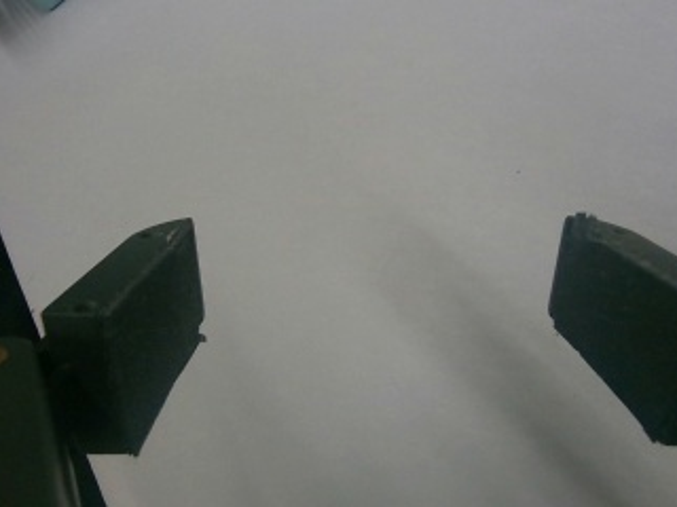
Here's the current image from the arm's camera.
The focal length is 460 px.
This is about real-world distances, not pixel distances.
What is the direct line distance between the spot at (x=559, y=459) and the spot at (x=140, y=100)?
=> roughly 270 mm
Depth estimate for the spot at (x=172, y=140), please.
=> 242 mm or so.
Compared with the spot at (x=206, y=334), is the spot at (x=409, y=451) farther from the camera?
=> no
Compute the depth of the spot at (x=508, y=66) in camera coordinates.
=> I'd say 189 mm.
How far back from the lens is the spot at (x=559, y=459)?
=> Its depth is about 124 mm.
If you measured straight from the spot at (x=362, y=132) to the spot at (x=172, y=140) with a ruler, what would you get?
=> Looks like 107 mm.
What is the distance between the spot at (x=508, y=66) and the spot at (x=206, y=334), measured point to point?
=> Roughly 165 mm.
